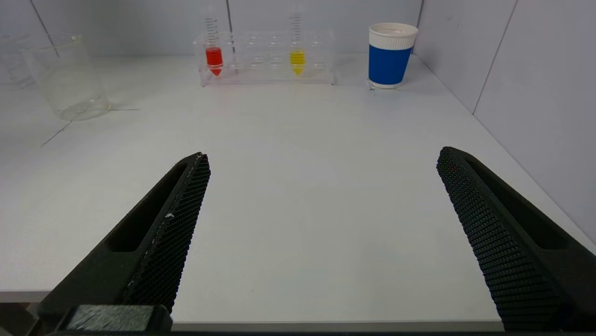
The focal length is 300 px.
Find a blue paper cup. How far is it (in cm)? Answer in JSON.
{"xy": [392, 36], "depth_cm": 45.5}
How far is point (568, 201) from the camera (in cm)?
28.5
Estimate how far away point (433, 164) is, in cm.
34.9
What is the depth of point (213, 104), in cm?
47.5
